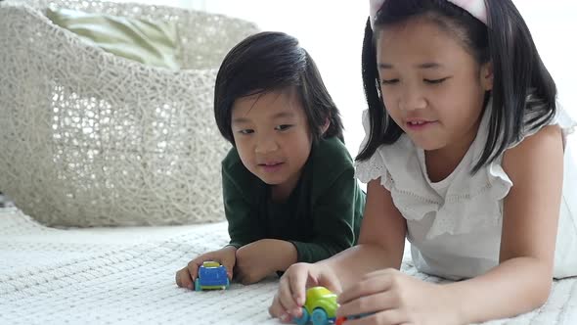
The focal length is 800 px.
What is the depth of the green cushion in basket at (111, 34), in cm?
198.8
